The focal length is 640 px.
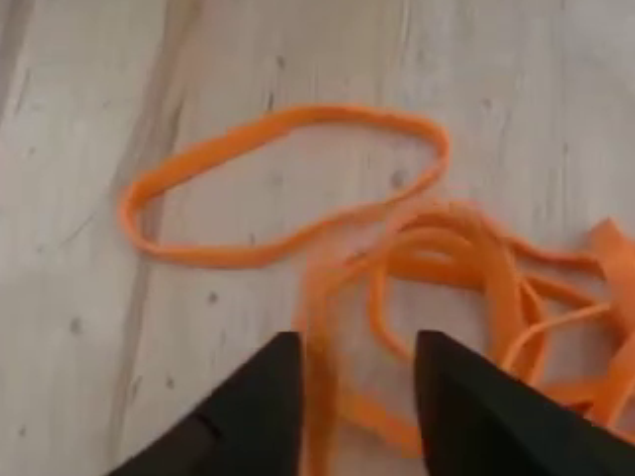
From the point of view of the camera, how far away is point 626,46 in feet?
0.520

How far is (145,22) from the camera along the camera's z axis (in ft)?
0.559

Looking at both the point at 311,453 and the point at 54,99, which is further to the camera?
the point at 54,99

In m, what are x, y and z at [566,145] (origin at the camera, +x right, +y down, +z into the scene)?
(0.058, -0.022, 0.151)

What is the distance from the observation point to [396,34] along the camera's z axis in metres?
0.164

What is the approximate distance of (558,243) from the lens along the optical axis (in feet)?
0.474

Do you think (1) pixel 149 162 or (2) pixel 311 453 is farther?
(1) pixel 149 162

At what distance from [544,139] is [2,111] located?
0.451 feet

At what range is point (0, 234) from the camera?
0.154 meters

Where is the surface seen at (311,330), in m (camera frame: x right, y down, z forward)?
(-0.001, 0.020, 0.140)

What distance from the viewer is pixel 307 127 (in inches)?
6.20

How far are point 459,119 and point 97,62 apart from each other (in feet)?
0.312

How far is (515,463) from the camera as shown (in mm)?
67

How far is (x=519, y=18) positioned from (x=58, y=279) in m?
0.131

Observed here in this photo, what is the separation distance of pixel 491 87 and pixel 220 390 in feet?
0.362

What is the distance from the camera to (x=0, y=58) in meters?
0.170

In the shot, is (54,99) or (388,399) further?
(54,99)

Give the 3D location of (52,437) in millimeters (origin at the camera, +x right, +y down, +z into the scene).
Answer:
(-59, 44, 138)

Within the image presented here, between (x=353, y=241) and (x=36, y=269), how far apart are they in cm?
7.6

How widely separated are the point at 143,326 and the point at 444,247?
0.070 metres

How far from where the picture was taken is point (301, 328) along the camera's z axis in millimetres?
141
